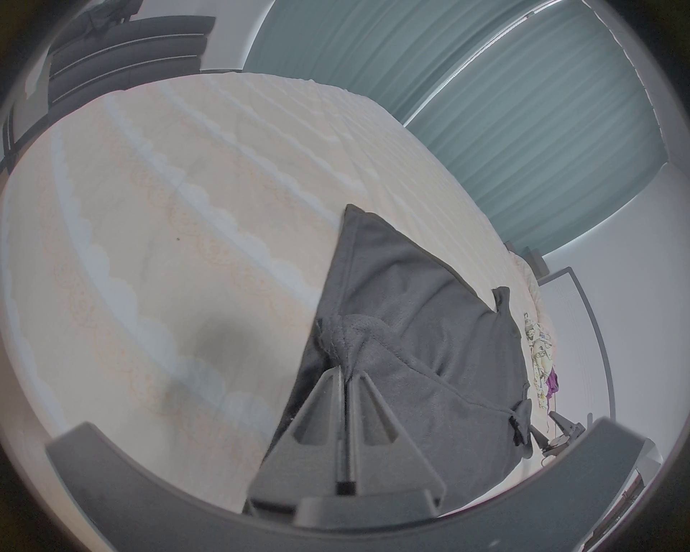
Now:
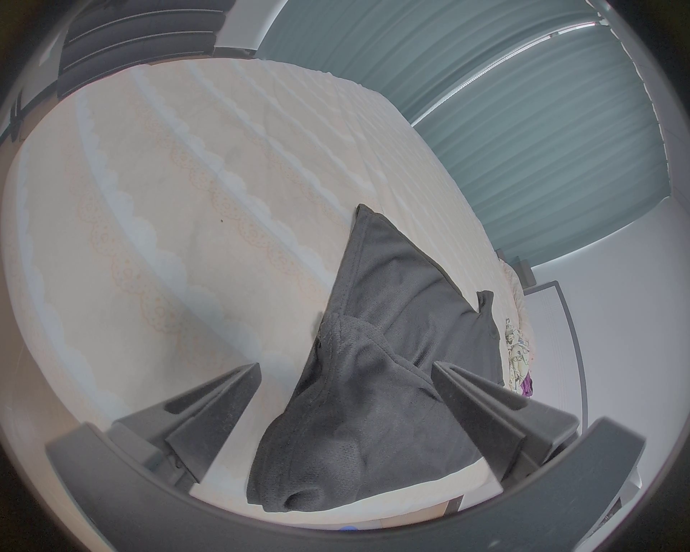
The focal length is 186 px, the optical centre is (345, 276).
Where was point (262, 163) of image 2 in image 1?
[230, 171]
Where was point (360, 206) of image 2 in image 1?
[348, 206]
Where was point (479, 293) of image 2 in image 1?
[494, 291]
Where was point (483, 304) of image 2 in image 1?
[500, 302]
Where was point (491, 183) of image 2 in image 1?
[491, 174]
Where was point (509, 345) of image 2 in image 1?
[530, 341]
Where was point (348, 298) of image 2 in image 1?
[336, 318]
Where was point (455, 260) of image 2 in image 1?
[465, 257]
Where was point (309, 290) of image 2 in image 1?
[285, 312]
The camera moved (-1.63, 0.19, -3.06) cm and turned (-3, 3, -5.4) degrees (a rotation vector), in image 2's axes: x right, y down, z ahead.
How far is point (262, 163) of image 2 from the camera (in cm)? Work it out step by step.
In image 1: (230, 171)
Lens distortion: too large to triangulate
Depth by eye: about 14.9 cm
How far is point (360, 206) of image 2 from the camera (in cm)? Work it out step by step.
In image 1: (348, 206)
Lens distortion: small
With the camera's turn undone = (348, 206) rotated by (3, -3, 5.4) degrees = (345, 195)
Shift in x = 345 - 360 = -15 px
Pixels from centre = 345 - 345 = 0 px
Depth = (focal length * move right - pixels from centre * move ahead) / shift = (186 * (-1.63) - 0 * (-3.06)) / (-15) = (-303.18 - 0) / (-15) = -303.18 / (-15) = 20.2 cm
